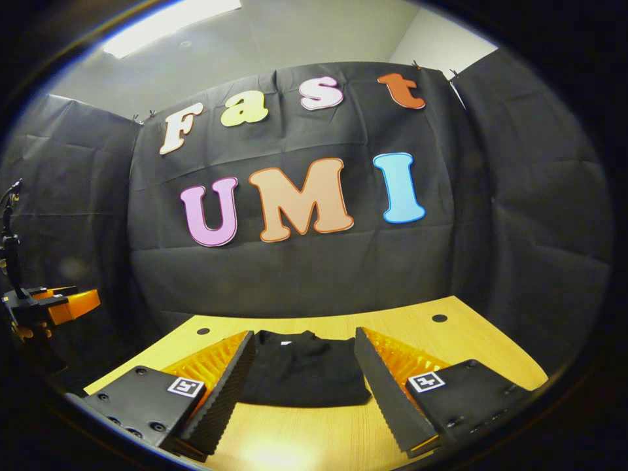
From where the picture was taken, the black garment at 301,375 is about 41.5 cm away.
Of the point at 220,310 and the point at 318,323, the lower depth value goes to the point at 318,323.
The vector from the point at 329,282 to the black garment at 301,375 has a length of 43.3 cm.
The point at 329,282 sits 80.0 cm from the camera.
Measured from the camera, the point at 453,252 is 73.6 cm away.
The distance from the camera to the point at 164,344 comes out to 54.5 cm.
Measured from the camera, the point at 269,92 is 78.6 cm away.
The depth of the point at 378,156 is 76.1 cm.
